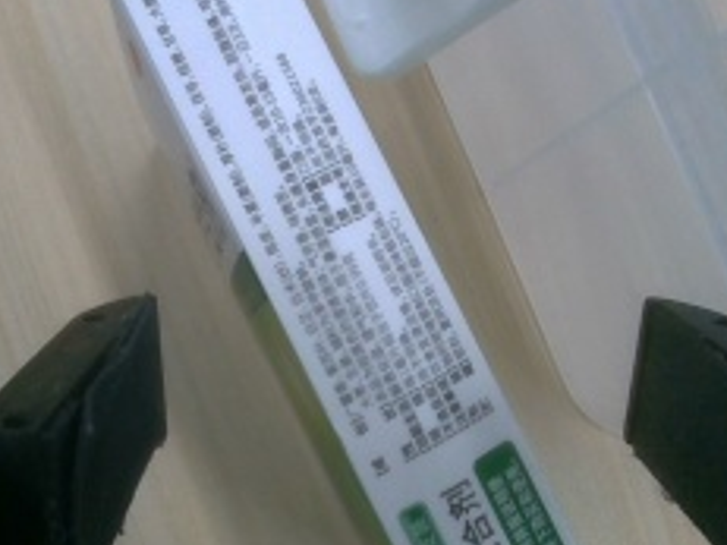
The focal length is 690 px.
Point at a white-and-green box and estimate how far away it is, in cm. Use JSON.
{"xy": [360, 304], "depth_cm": 10.8}
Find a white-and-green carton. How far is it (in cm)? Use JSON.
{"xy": [344, 244], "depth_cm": 10.8}
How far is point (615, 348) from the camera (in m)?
0.22
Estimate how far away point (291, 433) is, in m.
0.20
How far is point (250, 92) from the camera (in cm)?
10.7
